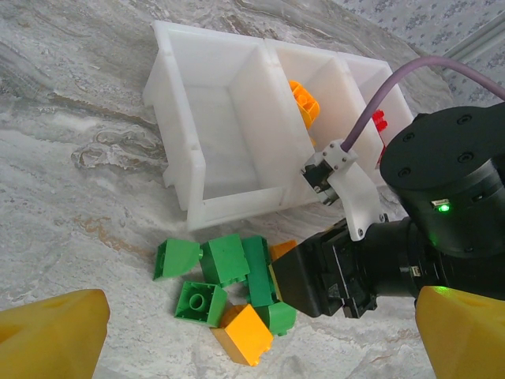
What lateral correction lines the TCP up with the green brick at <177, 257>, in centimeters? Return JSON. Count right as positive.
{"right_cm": -6.7}
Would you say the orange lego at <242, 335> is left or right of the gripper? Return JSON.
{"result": "left"}
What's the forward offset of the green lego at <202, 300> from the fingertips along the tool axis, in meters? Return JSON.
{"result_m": 0.130}
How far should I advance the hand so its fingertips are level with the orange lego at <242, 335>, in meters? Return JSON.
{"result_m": 0.112}
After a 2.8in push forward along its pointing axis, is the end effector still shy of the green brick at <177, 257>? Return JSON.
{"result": true}
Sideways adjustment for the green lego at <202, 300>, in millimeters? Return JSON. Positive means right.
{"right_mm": -49}
